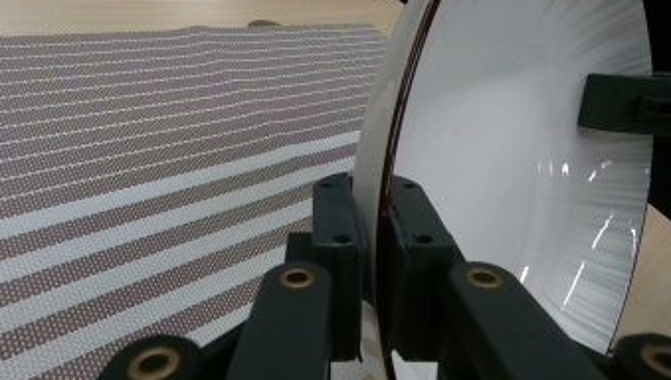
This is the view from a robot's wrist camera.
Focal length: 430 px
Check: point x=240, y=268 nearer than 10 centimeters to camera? no
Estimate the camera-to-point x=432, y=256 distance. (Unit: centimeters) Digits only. 7.6
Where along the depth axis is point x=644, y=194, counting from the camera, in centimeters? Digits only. 19.6
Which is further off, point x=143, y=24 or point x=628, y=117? point x=143, y=24
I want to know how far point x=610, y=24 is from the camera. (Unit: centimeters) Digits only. 16.4
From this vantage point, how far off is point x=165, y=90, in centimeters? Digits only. 30.1
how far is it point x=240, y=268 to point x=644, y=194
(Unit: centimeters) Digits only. 19.8
